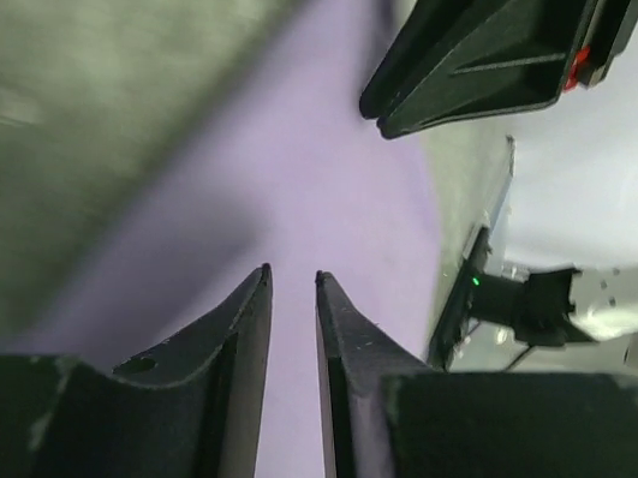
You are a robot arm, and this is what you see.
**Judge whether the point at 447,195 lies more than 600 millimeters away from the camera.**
Nope.

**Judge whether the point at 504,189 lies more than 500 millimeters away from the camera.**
Yep.

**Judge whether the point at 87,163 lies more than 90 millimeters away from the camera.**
Yep.

